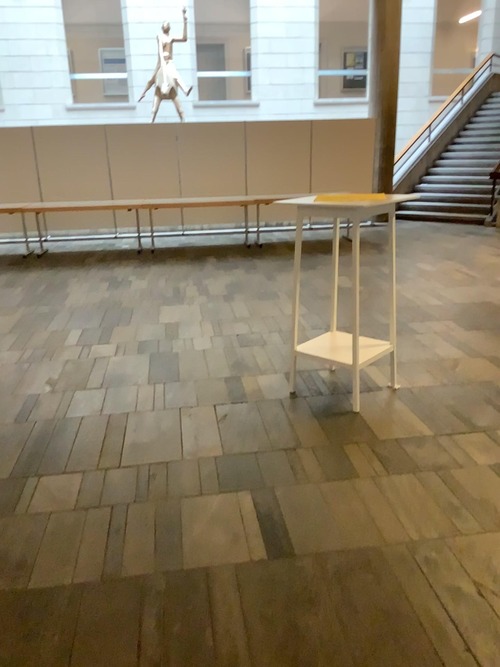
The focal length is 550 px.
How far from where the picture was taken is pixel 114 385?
367cm

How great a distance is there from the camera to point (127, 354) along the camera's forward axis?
422 centimetres

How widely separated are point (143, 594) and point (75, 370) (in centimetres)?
230

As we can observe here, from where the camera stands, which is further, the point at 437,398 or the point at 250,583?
the point at 437,398

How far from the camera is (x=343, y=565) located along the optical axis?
2.03 metres

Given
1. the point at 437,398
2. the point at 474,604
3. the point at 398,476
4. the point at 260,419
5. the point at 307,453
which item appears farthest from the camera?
the point at 437,398

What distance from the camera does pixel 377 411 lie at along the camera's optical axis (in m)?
3.22

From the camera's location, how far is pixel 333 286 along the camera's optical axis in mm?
3727

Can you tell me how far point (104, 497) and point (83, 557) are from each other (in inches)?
15.2

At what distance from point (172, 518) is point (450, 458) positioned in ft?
4.52

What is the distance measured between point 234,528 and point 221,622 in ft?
1.56

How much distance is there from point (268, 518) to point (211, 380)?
4.93ft

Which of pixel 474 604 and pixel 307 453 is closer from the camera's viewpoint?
pixel 474 604

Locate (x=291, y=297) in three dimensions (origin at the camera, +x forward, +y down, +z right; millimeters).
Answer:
(3344, -209, 246)

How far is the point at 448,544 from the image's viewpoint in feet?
6.99

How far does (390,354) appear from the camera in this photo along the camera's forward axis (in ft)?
13.1

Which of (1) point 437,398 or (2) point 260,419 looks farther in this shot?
(1) point 437,398

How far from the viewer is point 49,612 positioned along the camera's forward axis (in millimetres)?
1860

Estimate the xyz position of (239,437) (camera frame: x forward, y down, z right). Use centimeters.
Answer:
(296, 57, -6)

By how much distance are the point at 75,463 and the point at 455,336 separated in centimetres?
304

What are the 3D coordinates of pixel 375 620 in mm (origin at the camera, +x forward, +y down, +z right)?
(1794, 936, 402)

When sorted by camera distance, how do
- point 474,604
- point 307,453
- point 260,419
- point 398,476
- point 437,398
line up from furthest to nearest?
point 437,398 → point 260,419 → point 307,453 → point 398,476 → point 474,604

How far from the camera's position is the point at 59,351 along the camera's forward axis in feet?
14.2
